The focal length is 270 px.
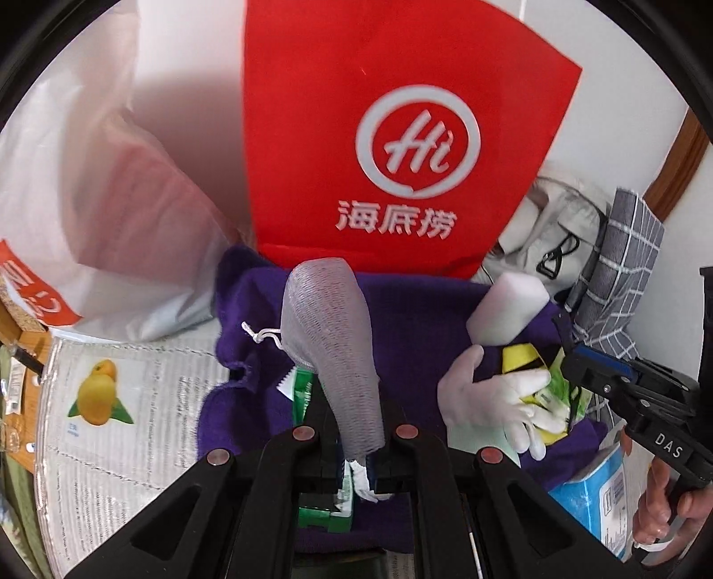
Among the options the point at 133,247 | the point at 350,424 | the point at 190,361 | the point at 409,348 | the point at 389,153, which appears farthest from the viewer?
the point at 409,348

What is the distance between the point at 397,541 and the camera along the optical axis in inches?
4.90

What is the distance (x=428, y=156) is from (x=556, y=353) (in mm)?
244

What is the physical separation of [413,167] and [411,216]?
0.044m

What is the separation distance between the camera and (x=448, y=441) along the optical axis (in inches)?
7.75

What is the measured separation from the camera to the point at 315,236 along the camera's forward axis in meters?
0.214

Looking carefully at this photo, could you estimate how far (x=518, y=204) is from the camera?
0.644ft

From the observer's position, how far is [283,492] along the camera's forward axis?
0.174 feet

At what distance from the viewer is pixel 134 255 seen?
124 mm

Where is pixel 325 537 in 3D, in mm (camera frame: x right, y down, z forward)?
(-17, 142, 126)

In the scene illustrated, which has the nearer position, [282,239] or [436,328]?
[282,239]

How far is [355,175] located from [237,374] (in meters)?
0.155

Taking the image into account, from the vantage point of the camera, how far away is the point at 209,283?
20.7 cm

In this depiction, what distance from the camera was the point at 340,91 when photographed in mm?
118

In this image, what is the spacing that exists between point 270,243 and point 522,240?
260 millimetres

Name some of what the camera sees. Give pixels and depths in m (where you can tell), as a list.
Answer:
- grey mesh pouch (332, 348)
- white glove (498, 401): 0.180 m
- purple towel (409, 321): 0.255 m
- translucent plastic bag (89, 187)

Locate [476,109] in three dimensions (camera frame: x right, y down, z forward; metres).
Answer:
(0.079, -0.127, 0.127)

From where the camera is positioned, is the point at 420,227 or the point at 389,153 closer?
the point at 389,153
